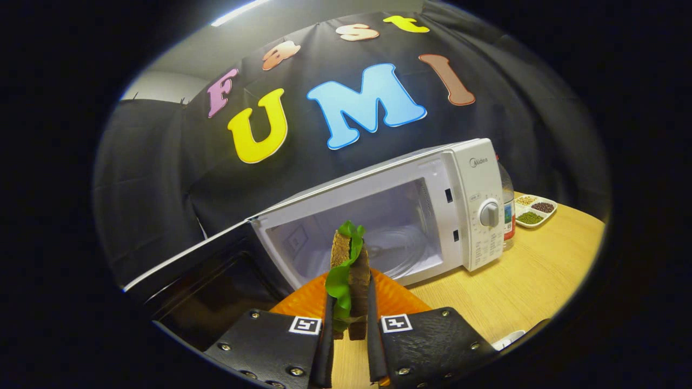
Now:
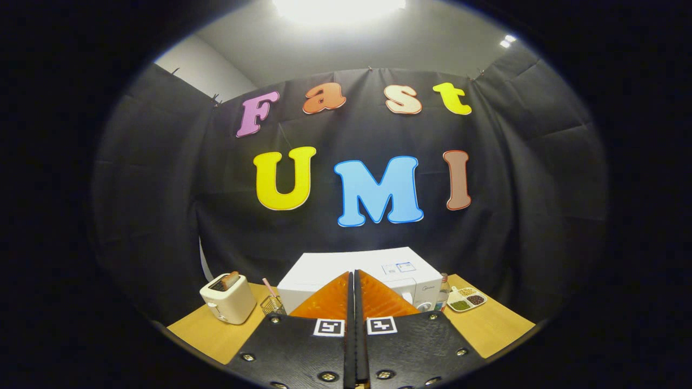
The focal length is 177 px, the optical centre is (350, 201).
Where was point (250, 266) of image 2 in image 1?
hidden
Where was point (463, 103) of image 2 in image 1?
[418, 26]
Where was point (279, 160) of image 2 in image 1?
[250, 113]
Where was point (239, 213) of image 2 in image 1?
[227, 182]
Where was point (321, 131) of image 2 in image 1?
[285, 75]
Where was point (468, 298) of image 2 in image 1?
[533, 207]
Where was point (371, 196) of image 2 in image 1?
[356, 107]
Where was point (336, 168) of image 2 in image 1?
[309, 95]
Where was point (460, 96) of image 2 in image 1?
[413, 22]
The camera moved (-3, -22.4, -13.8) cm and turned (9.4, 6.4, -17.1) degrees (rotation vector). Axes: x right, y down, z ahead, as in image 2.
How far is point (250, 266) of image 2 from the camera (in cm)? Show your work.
In image 1: hidden, so can't triangulate
Depth ~ 73.6 cm
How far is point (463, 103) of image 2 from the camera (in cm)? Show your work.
In image 1: (418, 26)
Lens distortion: too large to triangulate
Depth ~ 69.0 cm
